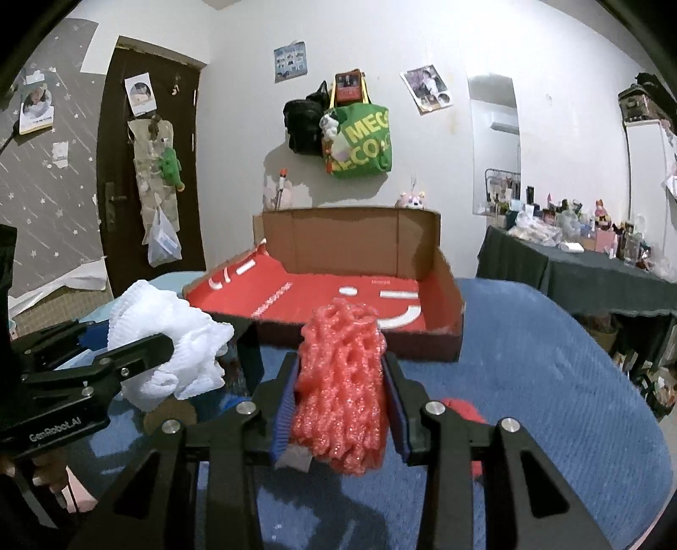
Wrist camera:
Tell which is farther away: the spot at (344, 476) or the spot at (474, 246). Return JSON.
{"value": "spot at (474, 246)"}
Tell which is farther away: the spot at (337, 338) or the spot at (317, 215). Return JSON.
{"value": "spot at (317, 215)"}
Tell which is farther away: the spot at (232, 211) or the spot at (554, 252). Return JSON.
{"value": "spot at (232, 211)"}
